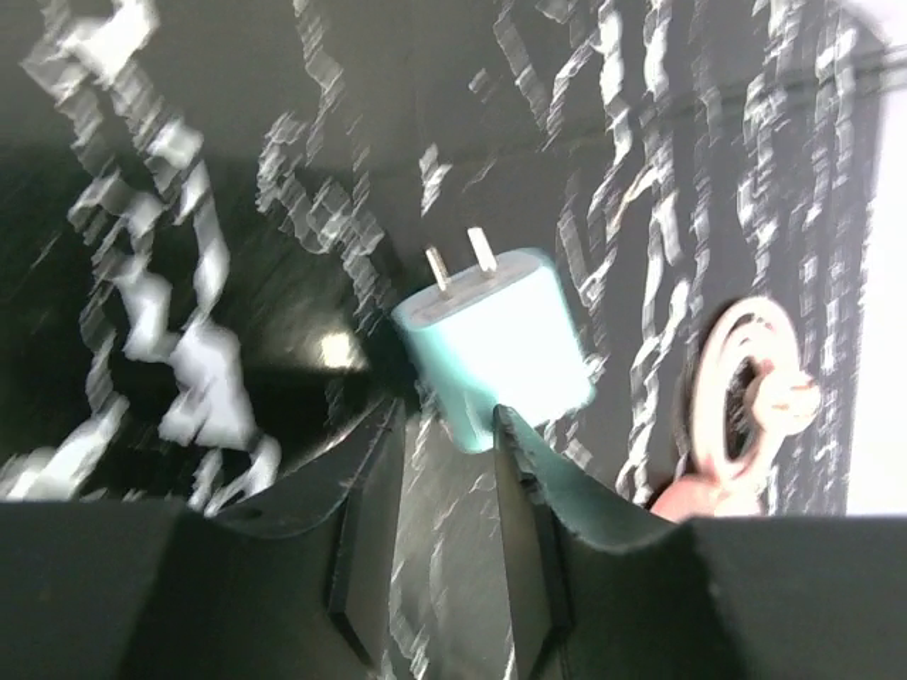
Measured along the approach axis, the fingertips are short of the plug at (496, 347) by 1.2 centimetres.
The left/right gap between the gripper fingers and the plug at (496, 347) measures 1.3 centimetres right.
